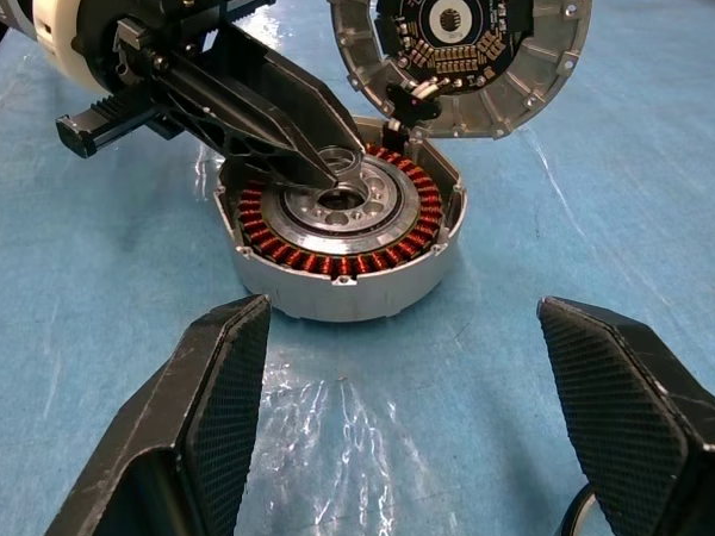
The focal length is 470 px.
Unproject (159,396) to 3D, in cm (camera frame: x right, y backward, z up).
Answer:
(-2.8, -6.5, -1.8)

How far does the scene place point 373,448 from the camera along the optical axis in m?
0.14

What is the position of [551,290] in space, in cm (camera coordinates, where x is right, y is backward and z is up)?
(7.7, -18.7, -0.9)

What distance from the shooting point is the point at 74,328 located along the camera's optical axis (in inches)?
6.39

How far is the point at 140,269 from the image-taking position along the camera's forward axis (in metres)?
0.18

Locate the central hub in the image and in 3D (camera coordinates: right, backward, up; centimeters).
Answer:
[347, 197], at (-0.4, -17.8, 2.7)

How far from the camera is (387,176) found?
0.18 meters

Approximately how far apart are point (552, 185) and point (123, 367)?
201 millimetres

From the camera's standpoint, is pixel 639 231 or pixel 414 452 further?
pixel 639 231

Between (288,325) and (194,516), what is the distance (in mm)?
109

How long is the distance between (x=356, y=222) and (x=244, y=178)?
48 millimetres

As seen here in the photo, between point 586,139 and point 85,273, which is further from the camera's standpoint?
point 586,139

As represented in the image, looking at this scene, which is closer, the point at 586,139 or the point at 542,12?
the point at 542,12

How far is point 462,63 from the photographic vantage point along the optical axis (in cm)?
17.4

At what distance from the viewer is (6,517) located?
124mm

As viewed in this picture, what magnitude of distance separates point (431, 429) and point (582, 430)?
0.07 m

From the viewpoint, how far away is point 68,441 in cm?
13.7

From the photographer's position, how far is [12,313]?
16.5 cm
